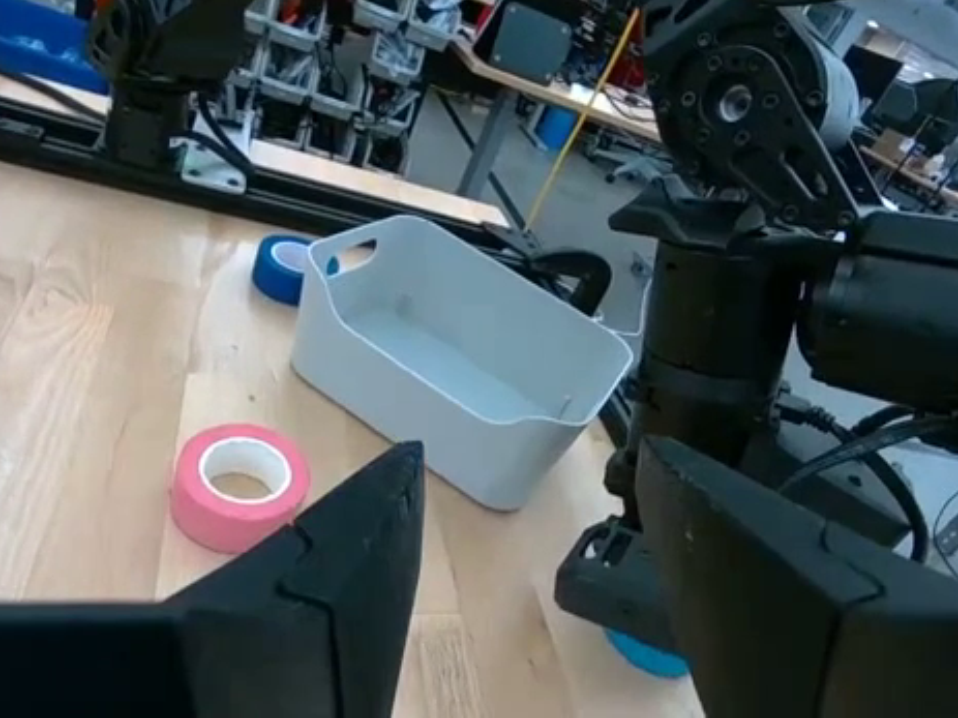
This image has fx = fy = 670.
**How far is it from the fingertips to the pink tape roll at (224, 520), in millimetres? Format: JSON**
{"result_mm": 230}

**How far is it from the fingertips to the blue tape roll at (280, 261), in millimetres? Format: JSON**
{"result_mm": 408}

